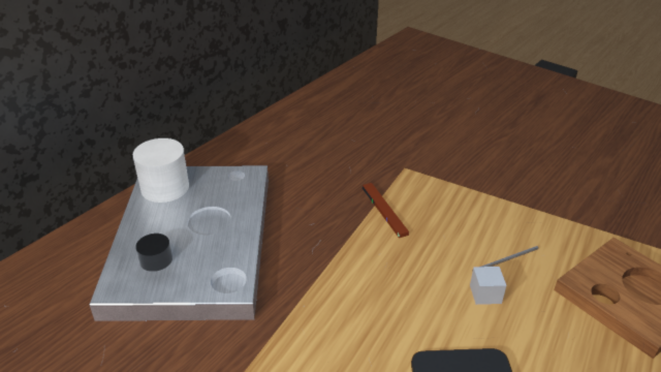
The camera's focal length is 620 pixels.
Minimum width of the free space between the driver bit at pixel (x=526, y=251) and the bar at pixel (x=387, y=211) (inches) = 2.9
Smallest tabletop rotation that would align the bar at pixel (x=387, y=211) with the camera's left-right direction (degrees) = 67
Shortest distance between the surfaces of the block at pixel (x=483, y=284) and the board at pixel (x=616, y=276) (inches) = 2.0
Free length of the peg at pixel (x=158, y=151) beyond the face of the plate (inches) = 1.8
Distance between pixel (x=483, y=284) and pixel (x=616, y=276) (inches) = 4.9
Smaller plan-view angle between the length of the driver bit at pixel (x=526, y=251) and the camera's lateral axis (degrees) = 25
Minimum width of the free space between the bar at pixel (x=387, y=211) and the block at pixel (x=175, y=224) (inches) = 4.1
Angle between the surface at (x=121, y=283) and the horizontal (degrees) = 0
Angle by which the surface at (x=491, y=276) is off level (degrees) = 0
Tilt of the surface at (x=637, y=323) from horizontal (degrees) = 0
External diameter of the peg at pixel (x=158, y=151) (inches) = 1.9
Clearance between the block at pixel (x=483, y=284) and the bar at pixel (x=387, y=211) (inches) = 3.3
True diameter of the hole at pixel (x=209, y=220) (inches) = 1.7
